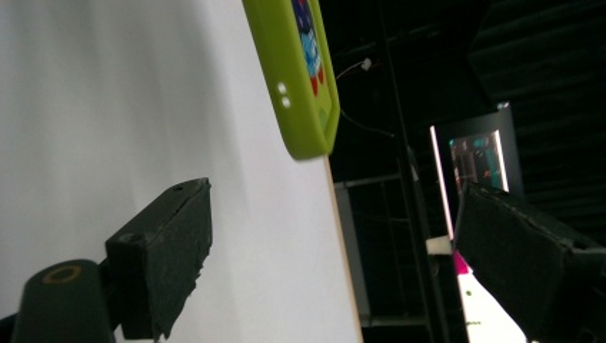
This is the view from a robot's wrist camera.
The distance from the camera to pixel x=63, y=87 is 12cm.
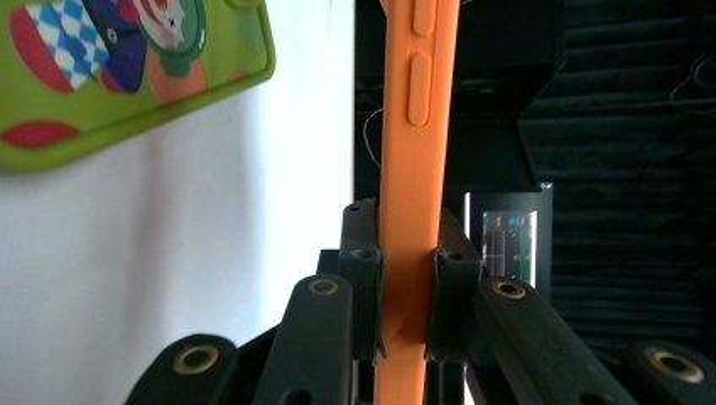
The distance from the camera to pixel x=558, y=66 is 134cm.
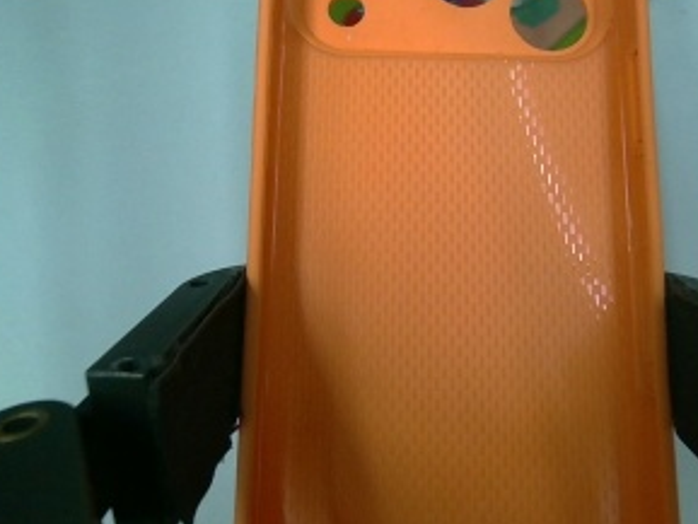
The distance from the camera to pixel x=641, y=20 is 9cm.
